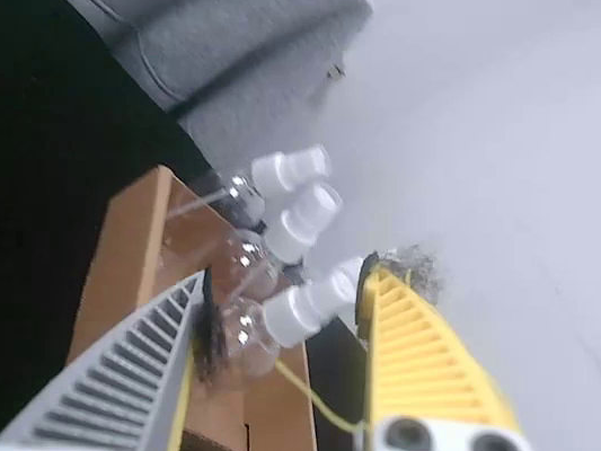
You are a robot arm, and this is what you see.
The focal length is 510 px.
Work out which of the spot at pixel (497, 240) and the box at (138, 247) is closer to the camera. the box at (138, 247)
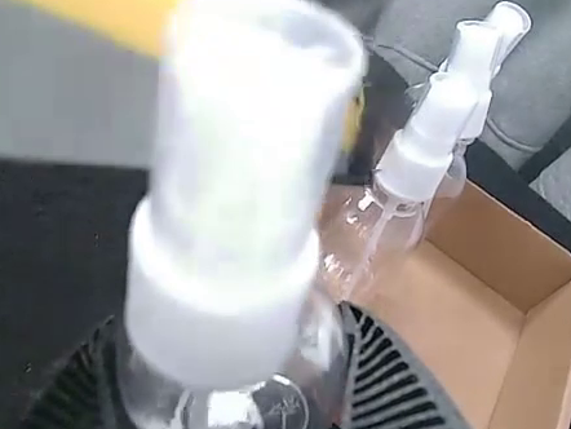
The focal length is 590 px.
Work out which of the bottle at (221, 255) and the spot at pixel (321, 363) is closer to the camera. the bottle at (221, 255)
